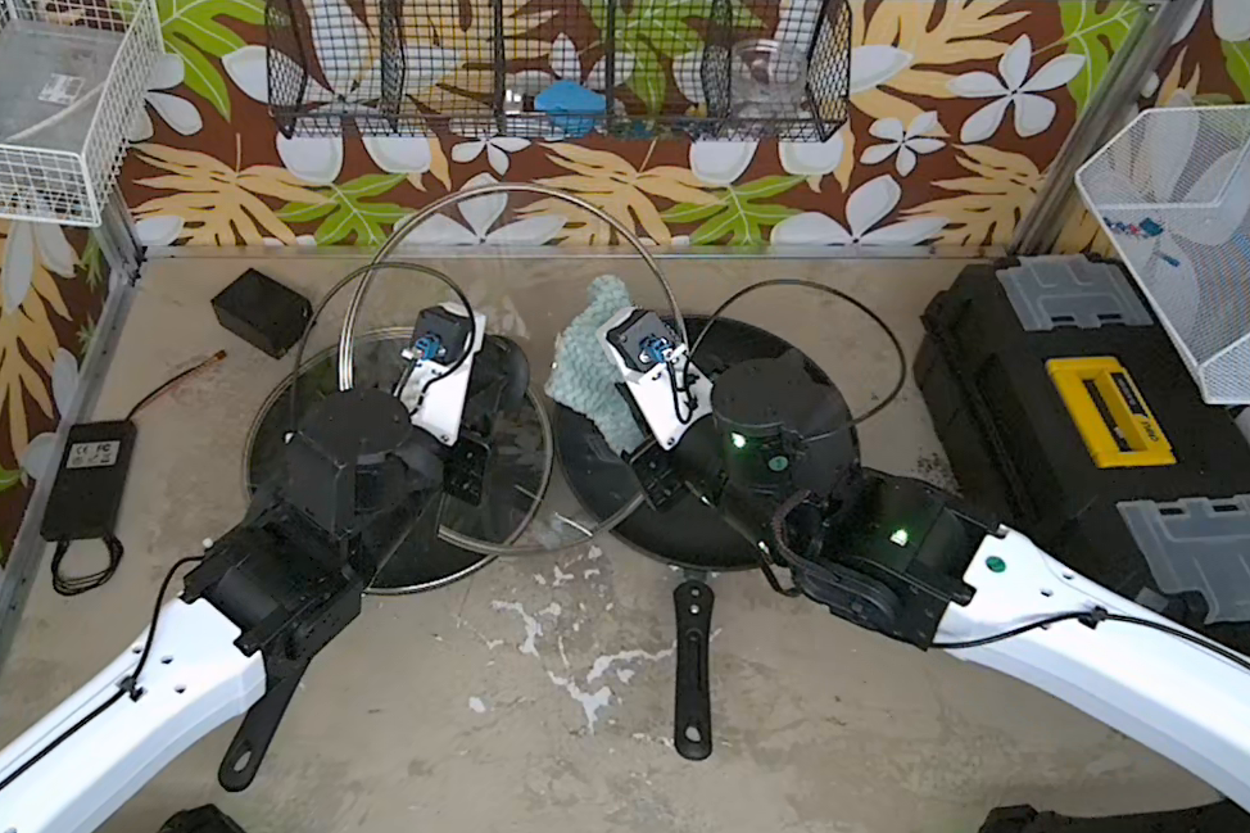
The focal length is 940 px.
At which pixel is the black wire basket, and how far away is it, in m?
(574, 37), 1.020 m
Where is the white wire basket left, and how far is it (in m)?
(22, 93), 0.871 m
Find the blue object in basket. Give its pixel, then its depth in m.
(574, 105), 0.952 m
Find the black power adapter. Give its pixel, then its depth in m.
(91, 483), 1.001 m
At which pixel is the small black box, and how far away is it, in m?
(272, 321), 1.100 m
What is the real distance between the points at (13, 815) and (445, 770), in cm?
46.5
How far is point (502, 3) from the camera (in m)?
0.96
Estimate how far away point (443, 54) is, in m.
1.00
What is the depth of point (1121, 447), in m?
0.84
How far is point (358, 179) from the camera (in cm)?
118.6
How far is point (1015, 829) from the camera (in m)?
0.67
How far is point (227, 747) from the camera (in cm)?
74.4
